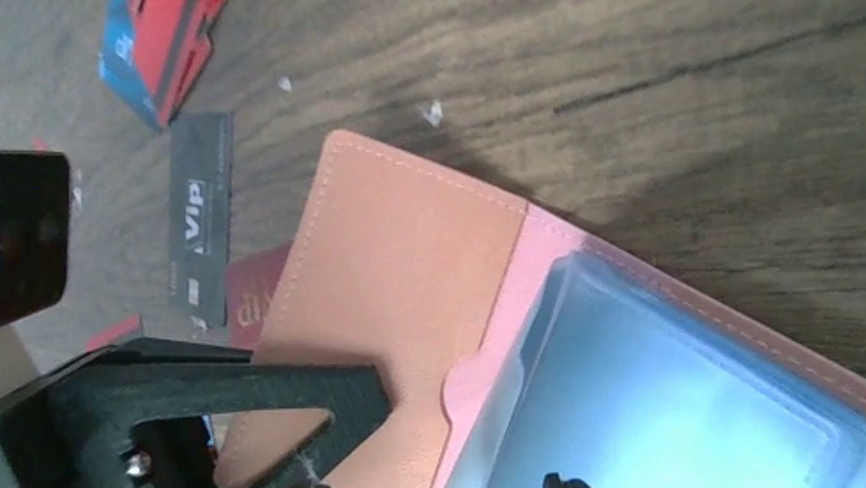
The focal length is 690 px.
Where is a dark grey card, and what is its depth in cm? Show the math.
Position in the image: (200, 138)
Endpoints: (201, 115), (201, 319)
Size in pixels = 319 − 115 = 204 px
True size ≈ 8.5 cm
Depth = focal length × true size ÷ size in pixels = 690 × 8.5 ÷ 204 = 28.8 cm
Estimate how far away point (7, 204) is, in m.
0.163
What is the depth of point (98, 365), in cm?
18.5
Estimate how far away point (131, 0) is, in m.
0.328
